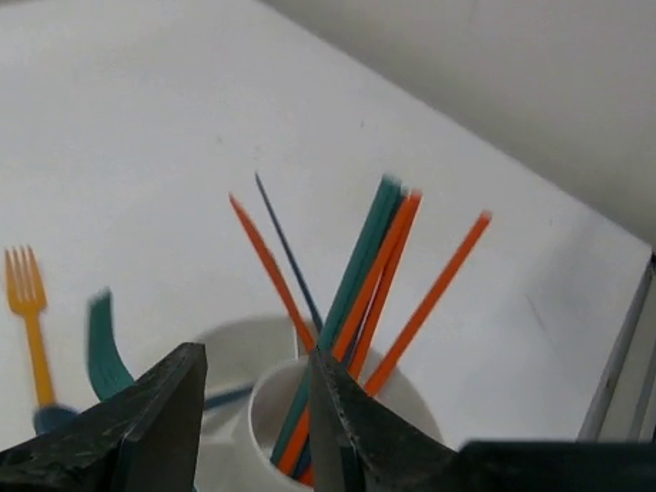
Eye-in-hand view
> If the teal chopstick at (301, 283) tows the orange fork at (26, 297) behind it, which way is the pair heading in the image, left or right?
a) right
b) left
a)
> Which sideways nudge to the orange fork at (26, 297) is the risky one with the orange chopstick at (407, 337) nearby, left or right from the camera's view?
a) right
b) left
a)
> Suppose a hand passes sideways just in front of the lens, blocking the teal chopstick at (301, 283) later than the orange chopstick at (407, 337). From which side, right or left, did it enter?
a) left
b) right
b)
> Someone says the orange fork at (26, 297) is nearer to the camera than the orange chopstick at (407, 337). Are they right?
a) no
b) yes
a)
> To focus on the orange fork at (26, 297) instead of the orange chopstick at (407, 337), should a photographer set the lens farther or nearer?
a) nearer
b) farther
b)
